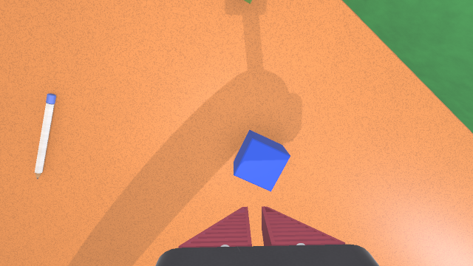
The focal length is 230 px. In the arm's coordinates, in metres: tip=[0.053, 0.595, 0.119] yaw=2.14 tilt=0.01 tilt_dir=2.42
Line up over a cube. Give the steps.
Cube: pixel (260, 160)
Going straight down, the gripper lands at: (246, 161)
Gap right in the image: about 0.017 m
Gap up in the image: about 0.001 m
Image right, in the arm's axes = (cos(yaw), sin(yaw)) = (cos(2.14), sin(2.14)) = (-0.539, 0.842)
Image up, in the arm's axes = (-sin(yaw), cos(yaw)) = (-0.842, -0.539)
Move = gap right * image right + gap up * image up = 0.017 * (-0.539, 0.842) + 0.001 * (-0.842, -0.539) = (-0.010, 0.014) m
Goal = tip + move = (0.053, 0.595) + (-0.010, 0.014) = (0.043, 0.609) m
Distance to move = sqrt((-0.010)^2 + 0.014^2) = 0.017 m
Lined up already (within 0.02 m)? 0.017 < 0.02, so yes
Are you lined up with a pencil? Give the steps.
Pencil: pixel (44, 134)
Going straight down, the gripper lands at: (246, 161)
Gap right in the image: about -0.258 m
Gap up in the image: about 0.031 m
Image right, in the arm's axes = (cos(yaw), sin(yaw)) = (cos(2.14), sin(2.14)) = (-0.539, 0.842)
Image up, in the arm's axes = (-sin(yaw), cos(yaw)) = (-0.842, -0.539)
Move = gap right * image right + gap up * image up = -0.258 * (-0.539, 0.842) + 0.031 * (-0.842, -0.539) = (0.113, -0.234) m
Goal = tip + move = (0.053, 0.595) + (0.113, -0.234) = (0.166, 0.361) m
Distance to move = sqrt(0.113^2 + (-0.234)^2) = 0.260 m
Lined up (within 0.02 m)? 0.260 >= 0.02, so no
